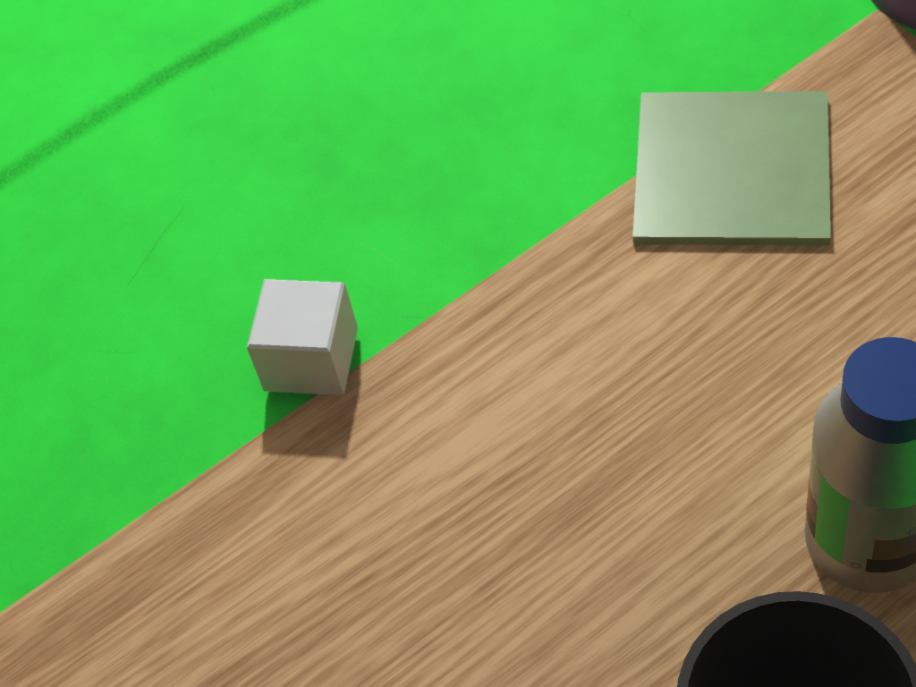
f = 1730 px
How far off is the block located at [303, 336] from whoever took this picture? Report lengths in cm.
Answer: Looks like 63.7 centimetres.
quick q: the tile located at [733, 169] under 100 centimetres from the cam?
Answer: yes
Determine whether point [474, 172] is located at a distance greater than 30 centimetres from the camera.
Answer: yes
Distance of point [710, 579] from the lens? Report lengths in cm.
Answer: The depth is 59.6 centimetres.
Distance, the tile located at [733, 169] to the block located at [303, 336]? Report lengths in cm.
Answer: About 18.7 centimetres.
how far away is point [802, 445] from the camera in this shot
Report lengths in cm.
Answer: About 62.1 centimetres.
